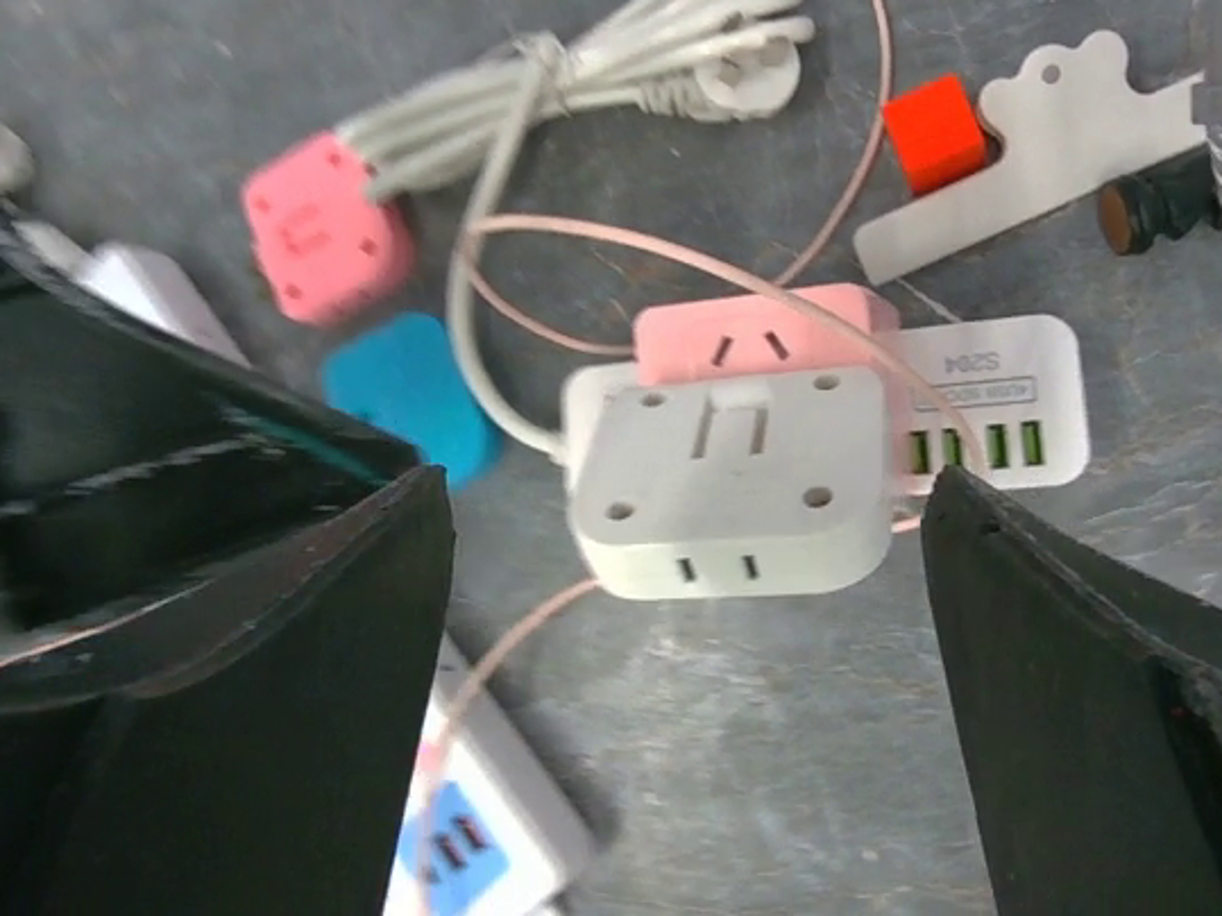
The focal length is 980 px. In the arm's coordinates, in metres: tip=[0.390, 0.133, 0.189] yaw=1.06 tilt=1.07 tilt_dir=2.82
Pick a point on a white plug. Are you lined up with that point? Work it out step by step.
White plug: at (733, 490)
Spot straight below the gripper: (770, 495)
Offset right in the image ≈ -0.009 m
Offset up in the image ≈ 0.001 m
Image right, in the arm's axes = (cos(yaw), sin(yaw)) = (cos(1.06), sin(1.06)) = (0.489, 0.872)
Image up, in the arm's axes = (-sin(yaw), cos(yaw)) = (-0.872, 0.489)
Move = offset right × image right + offset up × image up = -0.009 × (0.489, 0.872) + 0.001 × (-0.872, 0.489) = (-0.005, -0.007) m
Target = tip + move = (0.390, 0.133) + (-0.005, -0.007) = (0.385, 0.126) m
Length of the move = √((-0.005)² + (-0.007)²) = 0.009 m
Lined up (within 0.02 m)? 0.009 < 0.02, so yes
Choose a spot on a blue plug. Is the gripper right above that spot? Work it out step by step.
Blue plug: at (393, 382)
Spot straight below the gripper: (770, 495)
Offset right in the image ≈ -0.169 m
Offset up in the image ≈ 0.046 m
Image right, in the arm's axes = (cos(yaw), sin(yaw)) = (cos(1.06), sin(1.06)) = (0.489, 0.872)
Image up, in the arm's axes = (-sin(yaw), cos(yaw)) = (-0.872, 0.489)
Move = offset right × image right + offset up × image up = -0.169 × (0.489, 0.872) + 0.046 × (-0.872, 0.489) = (-0.123, -0.125) m
Target = tip + move = (0.390, 0.133) + (-0.123, -0.125) = (0.267, 0.008) m
Length of the move = √((-0.123)² + (-0.125)²) = 0.175 m
Lined up (within 0.02 m)? 0.175 ≥ 0.02, so no
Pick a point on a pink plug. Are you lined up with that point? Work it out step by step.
Pink plug: at (332, 236)
Spot straight below the gripper: (770, 495)
Offset right in the image ≈ -0.199 m
Offset up in the image ≈ 0.103 m
Image right, in the arm's axes = (cos(yaw), sin(yaw)) = (cos(1.06), sin(1.06)) = (0.489, 0.872)
Image up, in the arm's axes = (-sin(yaw), cos(yaw)) = (-0.872, 0.489)
Move = offset right × image right + offset up × image up = -0.199 × (0.489, 0.872) + 0.103 × (-0.872, 0.489) = (-0.187, -0.123) m
Target = tip + move = (0.390, 0.133) + (-0.187, -0.123) = (0.203, 0.010) m
Length of the move = √((-0.187)² + (-0.123)²) = 0.224 m
Lined up (within 0.02 m)? 0.224 ≥ 0.02, so no
